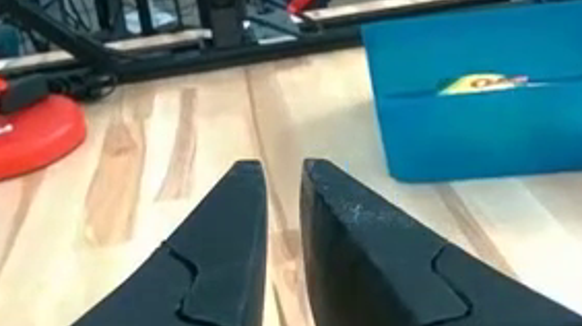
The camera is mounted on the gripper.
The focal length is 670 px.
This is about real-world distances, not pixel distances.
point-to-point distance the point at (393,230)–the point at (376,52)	54.5 cm
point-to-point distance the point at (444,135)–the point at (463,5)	41.1 cm
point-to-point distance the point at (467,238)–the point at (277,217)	12.3 cm
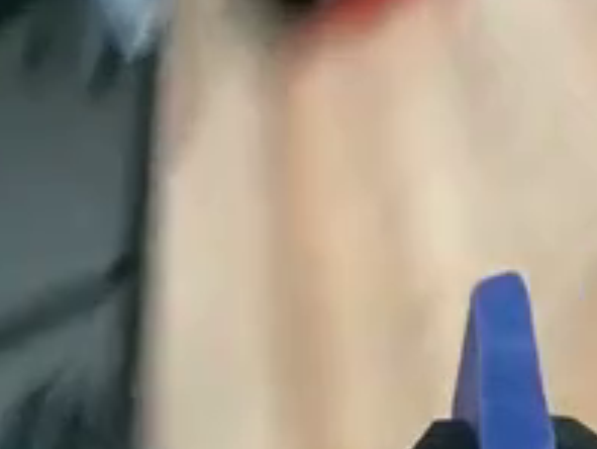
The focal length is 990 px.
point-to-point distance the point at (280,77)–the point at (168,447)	21.7 cm
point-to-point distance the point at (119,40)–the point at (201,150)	15.5 cm
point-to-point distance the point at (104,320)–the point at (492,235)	20.9 cm
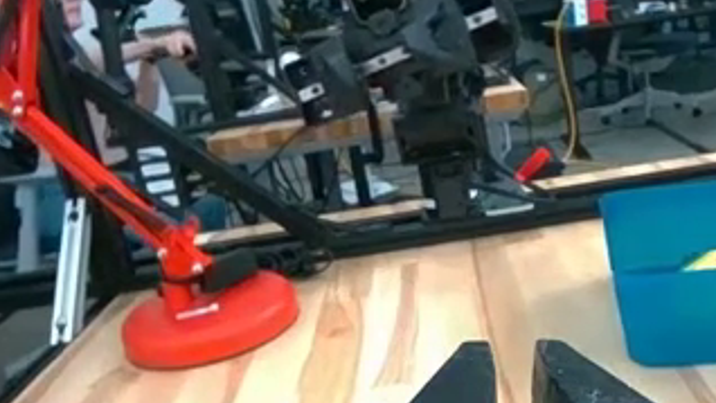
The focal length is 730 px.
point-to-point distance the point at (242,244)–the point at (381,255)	16.7 cm
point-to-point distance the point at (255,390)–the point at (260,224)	43.4 cm
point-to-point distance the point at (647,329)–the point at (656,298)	2.3 cm
